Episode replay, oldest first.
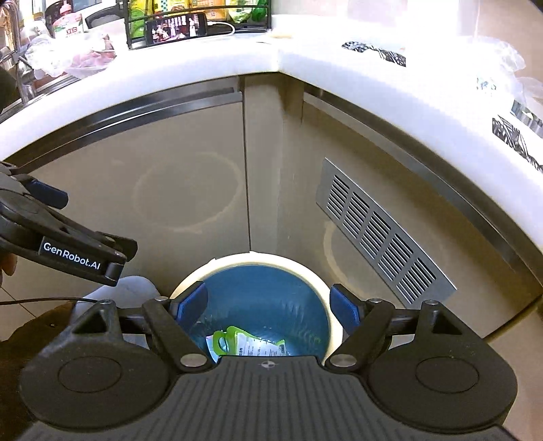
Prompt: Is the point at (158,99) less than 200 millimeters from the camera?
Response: No

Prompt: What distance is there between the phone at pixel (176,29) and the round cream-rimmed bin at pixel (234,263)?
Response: 603 millimeters

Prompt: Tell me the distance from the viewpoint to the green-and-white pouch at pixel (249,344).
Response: 544 millimeters

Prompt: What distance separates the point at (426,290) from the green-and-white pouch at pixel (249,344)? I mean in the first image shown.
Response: 431 millimeters

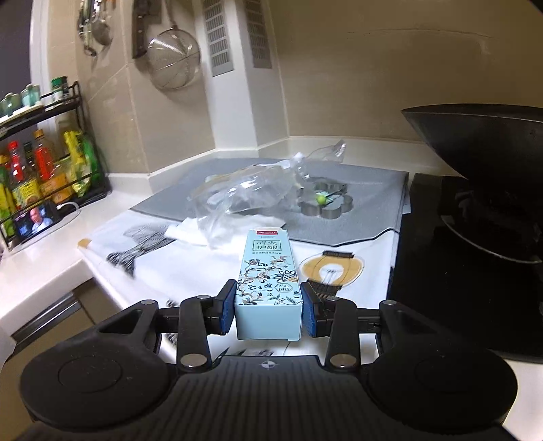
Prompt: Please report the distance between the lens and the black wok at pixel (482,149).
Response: 151 millimeters

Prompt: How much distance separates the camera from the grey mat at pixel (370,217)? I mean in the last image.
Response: 315 millimeters

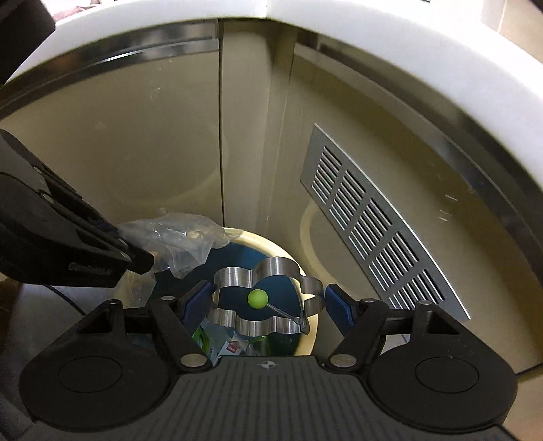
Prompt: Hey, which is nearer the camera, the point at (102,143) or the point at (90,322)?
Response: The point at (90,322)

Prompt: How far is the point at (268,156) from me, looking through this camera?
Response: 381 millimeters

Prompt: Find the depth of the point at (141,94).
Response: 238 millimeters

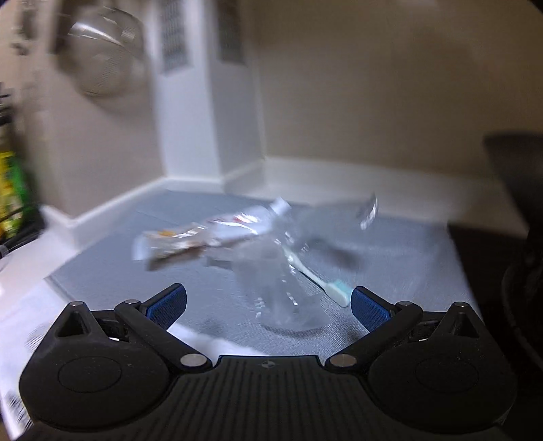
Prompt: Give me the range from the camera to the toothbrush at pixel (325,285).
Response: 227 millimeters

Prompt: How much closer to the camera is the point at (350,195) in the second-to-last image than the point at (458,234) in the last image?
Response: 40 millimeters

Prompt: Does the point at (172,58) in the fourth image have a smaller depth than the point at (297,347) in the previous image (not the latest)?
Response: No

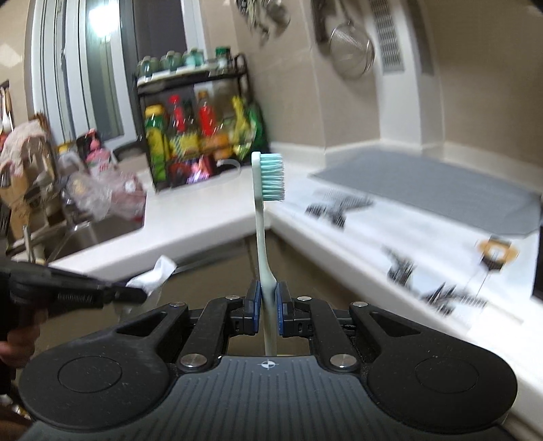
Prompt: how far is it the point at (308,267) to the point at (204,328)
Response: 377 millimeters

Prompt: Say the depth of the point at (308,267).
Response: 438 millimeters

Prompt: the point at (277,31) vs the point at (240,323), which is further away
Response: The point at (277,31)

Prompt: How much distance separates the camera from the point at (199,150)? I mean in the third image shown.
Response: 343 millimeters

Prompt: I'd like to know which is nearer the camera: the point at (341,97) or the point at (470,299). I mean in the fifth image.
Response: The point at (470,299)

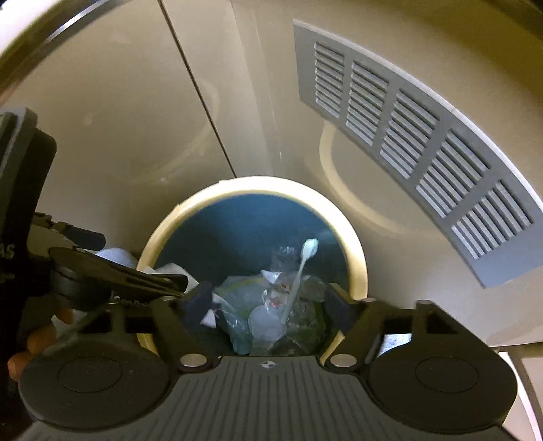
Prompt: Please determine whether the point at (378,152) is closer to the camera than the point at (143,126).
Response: Yes

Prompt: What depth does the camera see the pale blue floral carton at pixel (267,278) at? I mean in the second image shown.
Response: 138 millimeters

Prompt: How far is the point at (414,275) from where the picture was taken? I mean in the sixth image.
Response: 226 millimeters

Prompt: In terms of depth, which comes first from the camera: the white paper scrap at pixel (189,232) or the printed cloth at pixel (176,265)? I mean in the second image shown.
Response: The printed cloth

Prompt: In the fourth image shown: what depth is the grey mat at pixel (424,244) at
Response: 257 millimeters

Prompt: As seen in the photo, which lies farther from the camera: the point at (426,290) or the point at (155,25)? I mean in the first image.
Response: The point at (155,25)

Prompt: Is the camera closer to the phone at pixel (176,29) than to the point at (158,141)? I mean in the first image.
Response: No

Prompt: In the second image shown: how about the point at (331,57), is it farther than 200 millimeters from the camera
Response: Yes

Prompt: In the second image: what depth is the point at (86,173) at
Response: 643 millimeters

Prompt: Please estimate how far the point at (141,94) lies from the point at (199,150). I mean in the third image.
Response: 123 millimeters

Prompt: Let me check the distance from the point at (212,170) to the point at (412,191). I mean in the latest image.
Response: 288 millimeters

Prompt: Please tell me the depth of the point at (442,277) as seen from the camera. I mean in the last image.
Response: 184 millimeters

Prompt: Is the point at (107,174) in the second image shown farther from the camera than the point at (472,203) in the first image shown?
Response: Yes

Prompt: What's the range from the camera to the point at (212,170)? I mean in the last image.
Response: 372 millimeters

